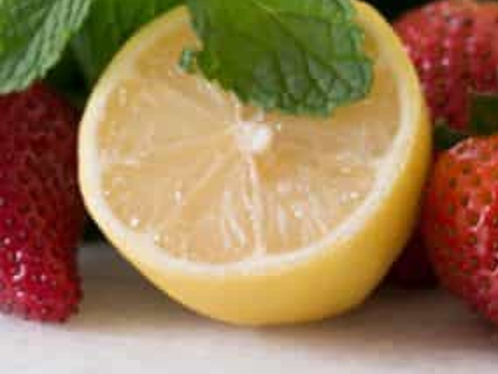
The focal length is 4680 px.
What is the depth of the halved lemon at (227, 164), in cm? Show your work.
Endpoints: (76, 160), (430, 160)
Physical size ≈ 5.4 cm
Size in pixels = 430 - 76 = 354 px
Depth = focal length · physical size / size in pixels = 4680 · 5.4 / 354 = 71.4 cm
